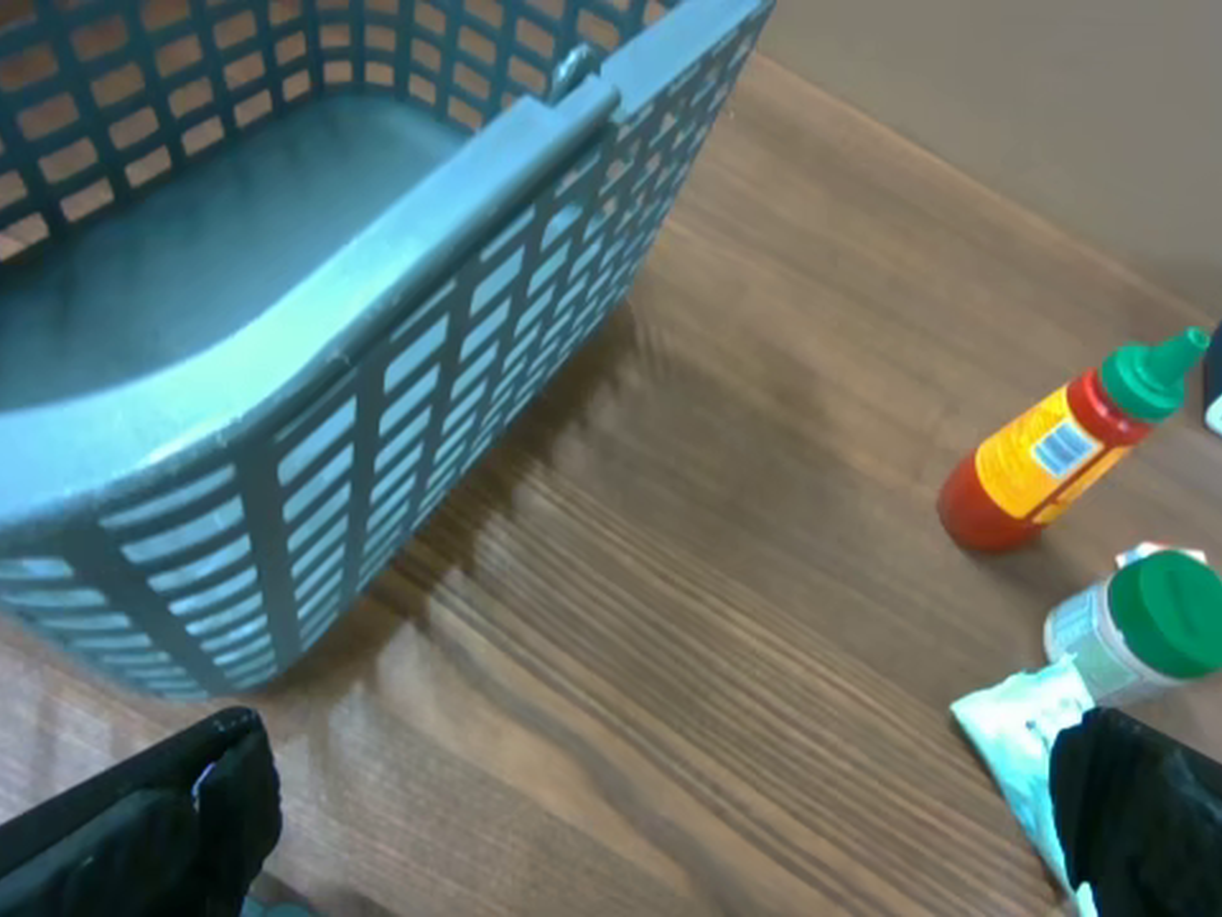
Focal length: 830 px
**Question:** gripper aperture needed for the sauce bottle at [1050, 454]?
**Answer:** 5cm

